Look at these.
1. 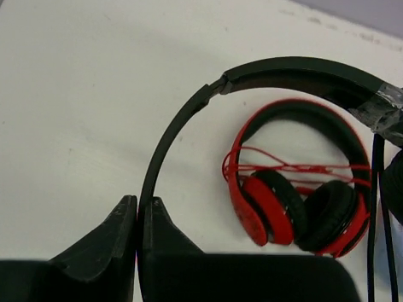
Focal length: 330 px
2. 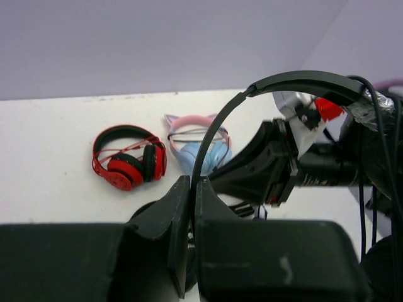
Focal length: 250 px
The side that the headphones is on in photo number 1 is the right.
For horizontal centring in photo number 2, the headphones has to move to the right.
